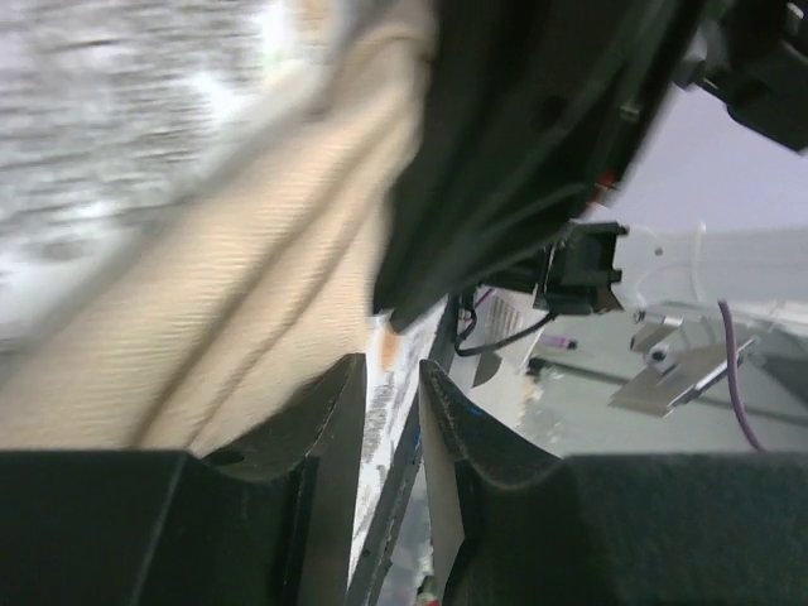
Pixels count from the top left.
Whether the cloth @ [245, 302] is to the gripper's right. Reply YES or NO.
NO
